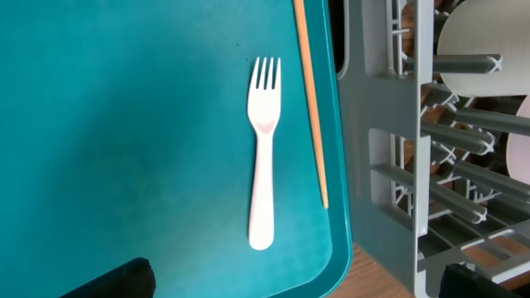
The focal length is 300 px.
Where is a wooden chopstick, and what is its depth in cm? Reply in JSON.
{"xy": [306, 66], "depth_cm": 23.2}
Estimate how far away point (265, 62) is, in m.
0.217
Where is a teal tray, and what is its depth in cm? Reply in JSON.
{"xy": [128, 143], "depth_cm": 21.2}
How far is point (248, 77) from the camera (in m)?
0.223
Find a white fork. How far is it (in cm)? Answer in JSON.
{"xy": [265, 94], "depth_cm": 22.7}
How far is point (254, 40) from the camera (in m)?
0.217
